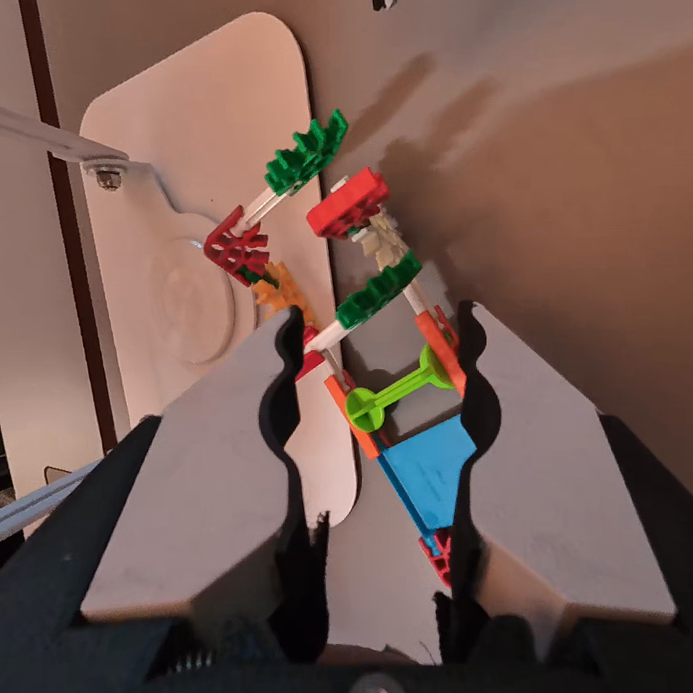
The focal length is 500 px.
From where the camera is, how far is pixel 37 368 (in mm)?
383

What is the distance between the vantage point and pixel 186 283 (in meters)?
0.251

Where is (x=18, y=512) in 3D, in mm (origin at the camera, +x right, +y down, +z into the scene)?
(-123, 63, 195)

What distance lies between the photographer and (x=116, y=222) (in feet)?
0.944

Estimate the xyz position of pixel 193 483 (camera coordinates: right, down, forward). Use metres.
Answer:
(-0.024, 0.022, 0.080)

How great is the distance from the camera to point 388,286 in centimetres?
14.4

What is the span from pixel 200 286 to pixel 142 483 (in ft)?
0.579

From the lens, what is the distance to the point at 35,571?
6.8cm

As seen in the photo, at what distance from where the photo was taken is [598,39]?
143 millimetres

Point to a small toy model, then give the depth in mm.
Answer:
(430, 467), 191 mm

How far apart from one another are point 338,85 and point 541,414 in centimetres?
16.1

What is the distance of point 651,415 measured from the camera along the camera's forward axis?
0.148 meters

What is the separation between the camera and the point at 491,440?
8.6 cm

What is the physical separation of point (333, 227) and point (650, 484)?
0.335ft
